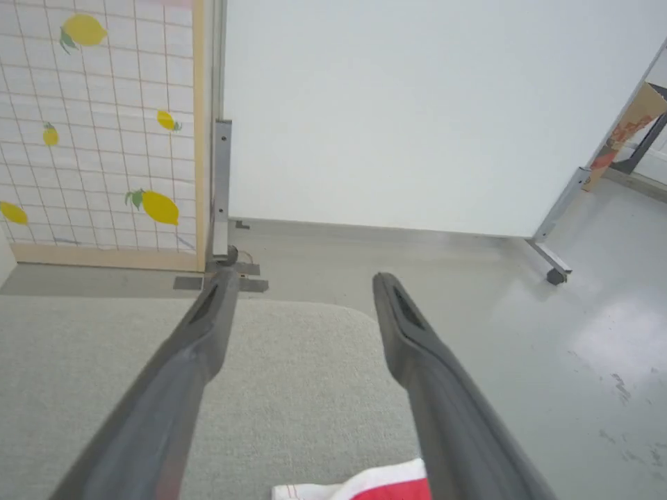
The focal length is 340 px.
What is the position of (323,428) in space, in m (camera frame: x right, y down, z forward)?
(-0.008, 0.157, 0.302)

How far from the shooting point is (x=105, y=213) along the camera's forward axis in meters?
0.684

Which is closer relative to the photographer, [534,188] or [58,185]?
[58,185]

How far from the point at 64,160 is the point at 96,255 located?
0.233 meters

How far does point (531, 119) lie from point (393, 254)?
48.9cm

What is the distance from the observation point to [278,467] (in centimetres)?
26.4

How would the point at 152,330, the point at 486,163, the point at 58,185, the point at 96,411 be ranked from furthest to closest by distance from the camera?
the point at 486,163
the point at 58,185
the point at 152,330
the point at 96,411

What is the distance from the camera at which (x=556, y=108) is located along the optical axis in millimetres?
905

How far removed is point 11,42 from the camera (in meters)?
0.474

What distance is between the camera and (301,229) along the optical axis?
106.3 centimetres

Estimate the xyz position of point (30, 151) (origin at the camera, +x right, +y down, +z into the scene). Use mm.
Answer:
(-572, -189, 578)

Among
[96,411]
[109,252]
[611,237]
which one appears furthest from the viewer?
[611,237]

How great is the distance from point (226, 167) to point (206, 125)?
18.8 centimetres

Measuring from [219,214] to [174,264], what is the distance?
184 millimetres

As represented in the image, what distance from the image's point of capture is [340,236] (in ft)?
3.550

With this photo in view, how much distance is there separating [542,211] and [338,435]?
1064 millimetres

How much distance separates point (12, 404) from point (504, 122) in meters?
1.050

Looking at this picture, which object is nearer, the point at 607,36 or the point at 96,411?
the point at 96,411

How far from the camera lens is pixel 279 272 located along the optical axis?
2.964ft

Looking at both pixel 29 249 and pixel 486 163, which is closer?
pixel 29 249

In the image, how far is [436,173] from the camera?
0.967 metres

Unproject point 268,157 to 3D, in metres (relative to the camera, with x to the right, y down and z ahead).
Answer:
(-0.161, -0.231, 0.849)

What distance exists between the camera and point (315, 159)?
875 millimetres
